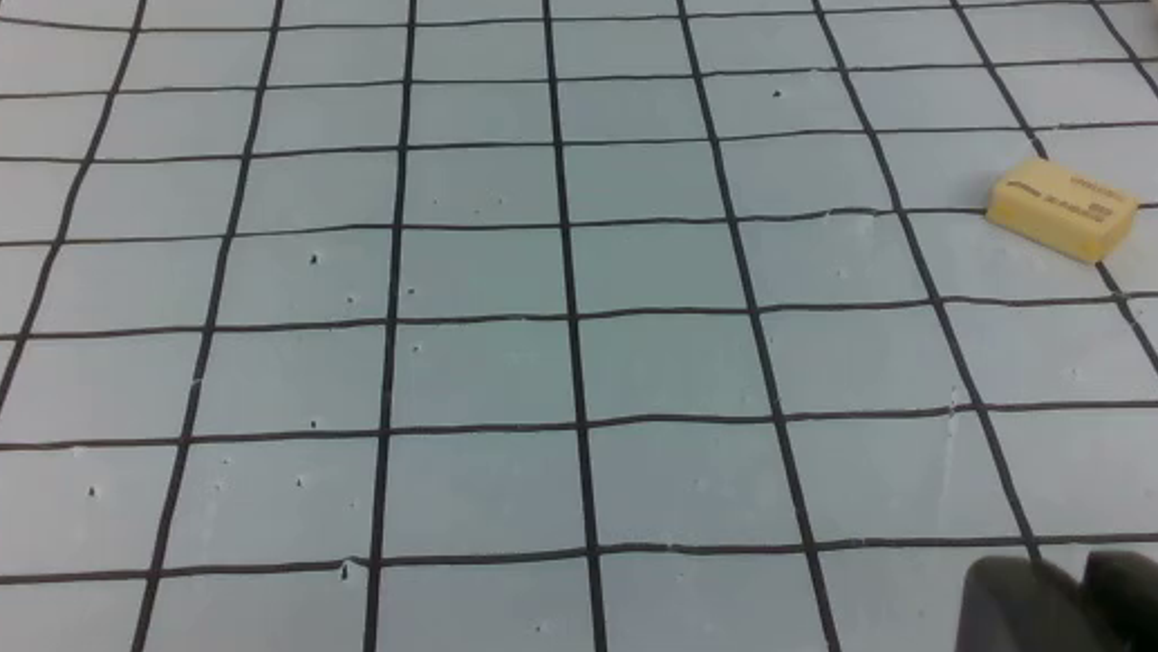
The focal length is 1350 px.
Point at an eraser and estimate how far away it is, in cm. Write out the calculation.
Position in the image: (1049, 205)
Opposite edges: (998, 183), (1122, 234)
Apparent size = √((1122 − 998)² + (234 − 183)²) = 134 px
Actual size ≈ 3.6 cm
Depth = focal length × actual size ÷ apparent size = 1350 × 3.6 ÷ 134 = 36.3 cm
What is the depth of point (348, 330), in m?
0.37
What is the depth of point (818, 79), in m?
0.46
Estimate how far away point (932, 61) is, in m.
0.47
